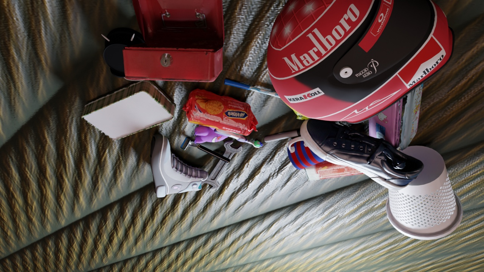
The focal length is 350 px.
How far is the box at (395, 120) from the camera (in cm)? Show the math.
Opposite edges: (369, 133), (421, 97)
Actual span: about 14.5 cm
Span in pixels = sqrt((421 - 369)^2 + (133 - 97)^2) = 63 px
Depth = focal length * actual span / span in pixels = 350 * 14.5 / 63 = 80.6 cm
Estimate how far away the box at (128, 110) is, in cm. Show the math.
Opposite edges: (93, 126), (167, 95)
Actual span: about 19.0 cm
Span in pixels = sqrt((167 - 93)^2 + (126 - 95)^2) = 80 px
Depth = focal length * actual span / span in pixels = 350 * 19.0 / 80 = 83.1 cm
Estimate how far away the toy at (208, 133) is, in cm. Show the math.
Opposite edges: (195, 136), (227, 136)
Actual span: about 8.1 cm
Span in pixels = 227 - 195 = 32 px
Depth = focal length * actual span / span in pixels = 350 * 8.1 / 32 = 88.6 cm
